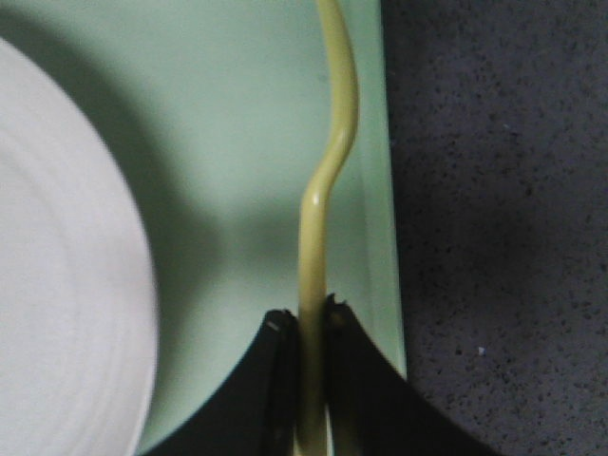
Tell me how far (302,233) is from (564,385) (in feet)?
0.47

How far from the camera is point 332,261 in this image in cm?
18.0

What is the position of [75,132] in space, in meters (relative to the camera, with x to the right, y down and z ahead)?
(-0.072, -0.027, 0.151)

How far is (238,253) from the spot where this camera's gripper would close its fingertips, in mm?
70

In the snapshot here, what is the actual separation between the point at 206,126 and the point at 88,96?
44 mm

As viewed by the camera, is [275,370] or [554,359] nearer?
[275,370]

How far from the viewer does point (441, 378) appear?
18.6 cm

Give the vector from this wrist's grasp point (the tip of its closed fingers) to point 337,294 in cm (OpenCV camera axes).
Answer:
(1.1, -0.2, 6.4)

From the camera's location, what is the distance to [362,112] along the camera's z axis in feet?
0.58

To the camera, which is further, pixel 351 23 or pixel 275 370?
pixel 351 23

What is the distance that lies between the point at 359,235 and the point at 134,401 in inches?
3.87

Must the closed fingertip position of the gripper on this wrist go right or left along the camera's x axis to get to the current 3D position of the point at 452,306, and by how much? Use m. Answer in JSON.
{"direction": "right", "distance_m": 0.057}

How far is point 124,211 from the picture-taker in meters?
0.15

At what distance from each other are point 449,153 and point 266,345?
0.393 ft

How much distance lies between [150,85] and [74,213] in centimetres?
5.5

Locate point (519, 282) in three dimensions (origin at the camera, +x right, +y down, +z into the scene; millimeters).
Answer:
(85, 26, 184)

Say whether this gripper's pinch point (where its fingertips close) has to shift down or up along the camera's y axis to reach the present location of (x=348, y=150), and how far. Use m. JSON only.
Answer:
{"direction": "up", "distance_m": 0.048}

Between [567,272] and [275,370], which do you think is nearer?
[275,370]

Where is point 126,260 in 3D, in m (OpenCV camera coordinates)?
(-0.060, 0.015, 0.162)

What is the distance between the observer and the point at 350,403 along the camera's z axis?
76mm

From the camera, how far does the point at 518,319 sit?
0.18 meters

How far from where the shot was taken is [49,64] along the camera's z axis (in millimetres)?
173

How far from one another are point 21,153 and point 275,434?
0.485 ft

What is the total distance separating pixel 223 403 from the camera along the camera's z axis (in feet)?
0.24

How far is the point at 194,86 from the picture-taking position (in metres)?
0.17
